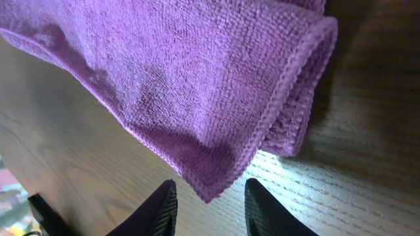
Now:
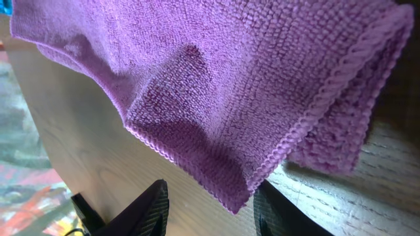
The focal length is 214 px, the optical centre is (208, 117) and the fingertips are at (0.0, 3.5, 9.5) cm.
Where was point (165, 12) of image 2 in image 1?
[144, 14]
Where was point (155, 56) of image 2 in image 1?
[133, 54]
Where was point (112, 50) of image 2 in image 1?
[89, 43]
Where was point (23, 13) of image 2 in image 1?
out of view
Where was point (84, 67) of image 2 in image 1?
[58, 58]
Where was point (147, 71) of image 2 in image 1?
[126, 67]
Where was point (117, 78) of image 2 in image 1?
[94, 72]
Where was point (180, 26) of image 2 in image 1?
[155, 29]
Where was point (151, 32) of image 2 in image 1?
[132, 30]
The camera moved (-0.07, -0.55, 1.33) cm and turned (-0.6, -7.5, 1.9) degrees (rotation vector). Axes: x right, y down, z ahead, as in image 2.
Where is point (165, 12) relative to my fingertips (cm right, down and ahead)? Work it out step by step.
Same point in image 1: (144, 14)
Lens distortion: small
With the camera's turn undone = (144, 14) rotated by (0.6, 7.5, -1.9) degrees = (170, 16)
Disparity in x = 170 − 165 = 5 px, too small to triangulate
Depth by eye ≈ 9.8 cm
Right of the camera = (x − centre x) × depth / focal length = (165 − 208) × 9.8 / 214 = -2.0 cm
Down from the camera = (y − centre y) × depth / focal length = (12 − 117) × 9.8 / 214 = -4.8 cm
From the fingertips = (right, down, depth) − fingertips = (-2.0, -4.8, 9.8) − (0.0, 3.5, 9.5) = (-2.0, -8.3, 0.3) cm
Is that point where the fingertips would close? no
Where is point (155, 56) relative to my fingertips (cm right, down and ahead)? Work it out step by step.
Same point in image 1: (133, 54)
Lens distortion: small
With the camera's turn undone = (133, 54) rotated by (0.6, 7.5, -1.9) degrees = (161, 56)
Disparity in x = 161 − 155 = 6 px, too small to triangulate
Depth by eye ≈ 11.3 cm
Right of the camera = (x − centre x) × depth / focal length = (155 − 208) × 11.3 / 214 = -2.8 cm
Down from the camera = (y − centre y) × depth / focal length = (56 − 117) × 11.3 / 214 = -3.2 cm
From the fingertips = (right, down, depth) − fingertips = (-2.8, -3.2, 11.3) − (0.0, 3.5, 9.5) = (-2.8, -6.7, 1.8) cm
Is that point where the fingertips would close? no
